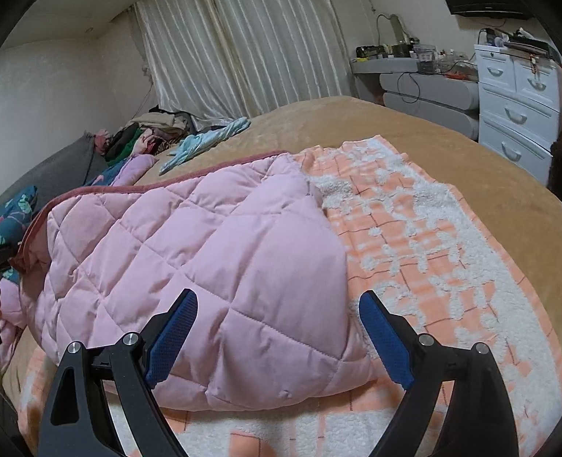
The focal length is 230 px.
Operator: Distance of the spot at (426, 248) from the lens in inches?
Robot: Approx. 8 in.
Operator: What's the length of the vector from the spot at (426, 248) to the point at (251, 78) in inches?
Robot: Approx. 102 in.
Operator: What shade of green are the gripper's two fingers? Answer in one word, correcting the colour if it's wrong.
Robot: Black
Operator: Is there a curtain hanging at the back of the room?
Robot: Yes, a grey curtain hangs at the back.
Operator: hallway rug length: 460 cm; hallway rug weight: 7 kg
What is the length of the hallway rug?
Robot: 460 cm
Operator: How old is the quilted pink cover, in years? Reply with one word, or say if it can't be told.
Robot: Unknown
